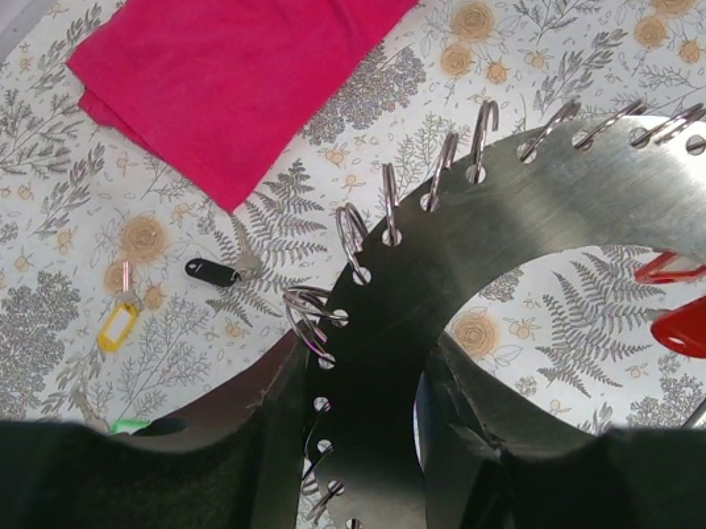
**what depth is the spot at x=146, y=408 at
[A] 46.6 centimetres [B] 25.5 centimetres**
[A]

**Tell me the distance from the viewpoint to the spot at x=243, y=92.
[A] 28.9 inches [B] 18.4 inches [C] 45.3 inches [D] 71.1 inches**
[B]

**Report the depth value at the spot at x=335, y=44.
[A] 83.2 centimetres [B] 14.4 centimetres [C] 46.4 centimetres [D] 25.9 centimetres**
[C]

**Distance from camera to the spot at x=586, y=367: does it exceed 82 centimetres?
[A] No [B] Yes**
[A]

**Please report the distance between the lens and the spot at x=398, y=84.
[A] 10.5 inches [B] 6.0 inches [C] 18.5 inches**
[C]

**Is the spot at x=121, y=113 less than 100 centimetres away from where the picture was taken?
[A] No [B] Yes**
[B]

